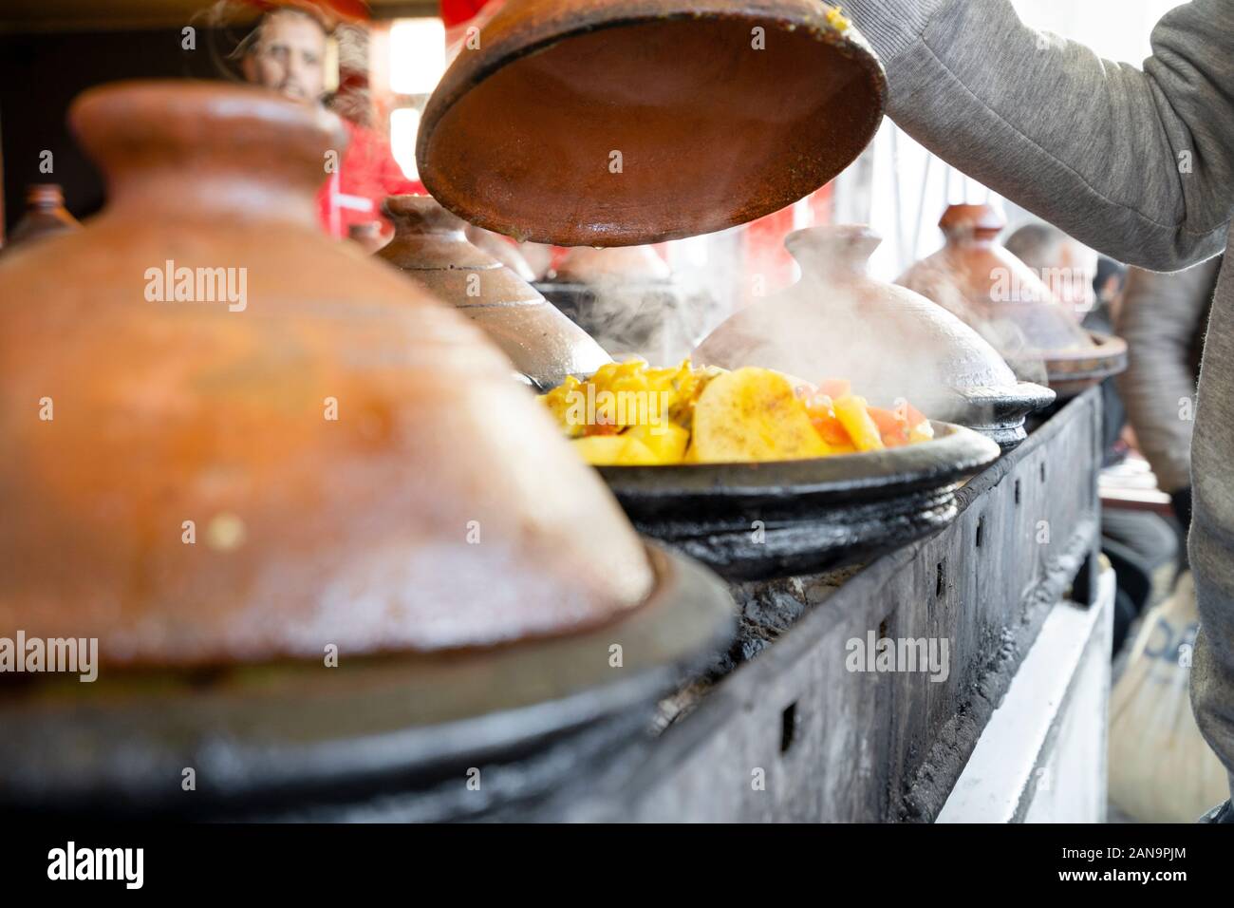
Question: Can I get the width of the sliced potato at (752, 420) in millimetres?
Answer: Around 65 mm, I'd say.

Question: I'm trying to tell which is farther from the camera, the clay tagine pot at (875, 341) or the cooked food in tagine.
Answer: It would be the clay tagine pot.

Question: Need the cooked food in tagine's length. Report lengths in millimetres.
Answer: Roughly 212 mm at its longest.

